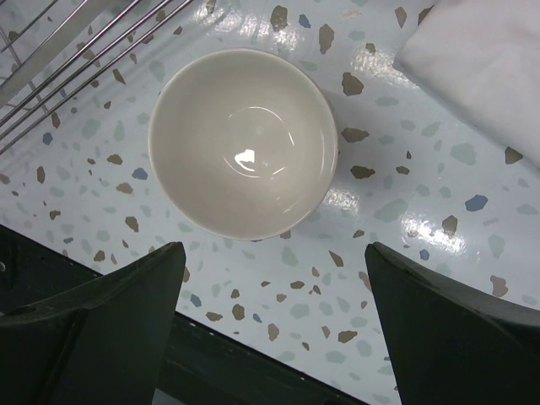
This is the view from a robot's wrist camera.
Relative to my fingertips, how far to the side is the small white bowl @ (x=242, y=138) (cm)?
2.5 cm left
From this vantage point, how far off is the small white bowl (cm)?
25.7 cm
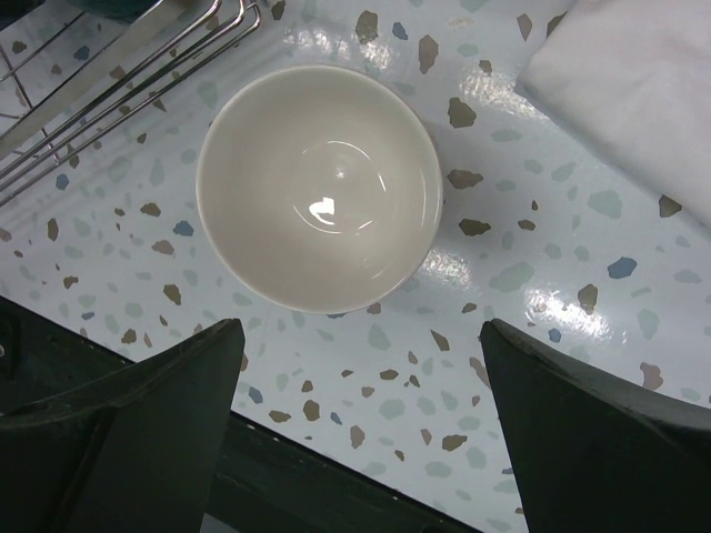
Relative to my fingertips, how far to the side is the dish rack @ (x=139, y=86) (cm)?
16.2 cm left
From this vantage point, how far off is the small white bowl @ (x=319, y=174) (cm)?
25.8 cm
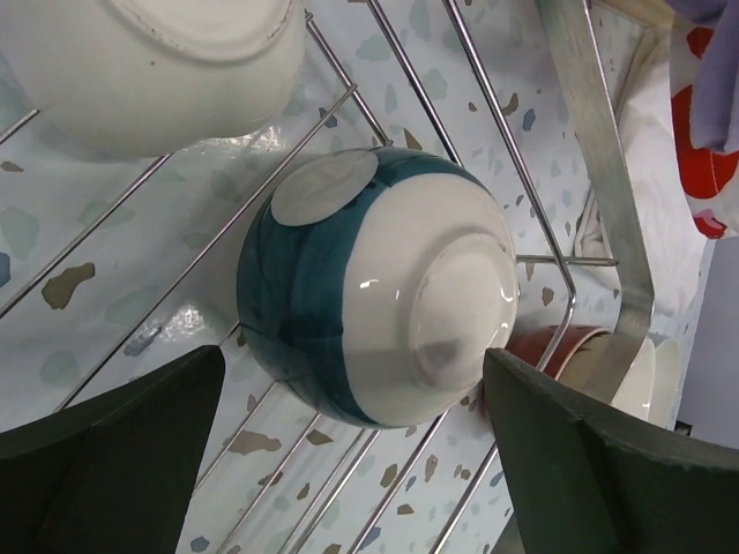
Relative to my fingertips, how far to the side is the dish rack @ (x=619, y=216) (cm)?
10.1 cm right
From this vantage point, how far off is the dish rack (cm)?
17.1 cm
